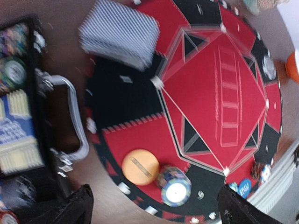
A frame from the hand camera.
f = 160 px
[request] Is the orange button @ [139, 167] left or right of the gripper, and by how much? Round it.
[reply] left by 2 cm
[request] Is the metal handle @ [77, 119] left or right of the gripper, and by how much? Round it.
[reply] left by 10 cm
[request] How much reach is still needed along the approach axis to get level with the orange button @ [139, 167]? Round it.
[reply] 9 cm
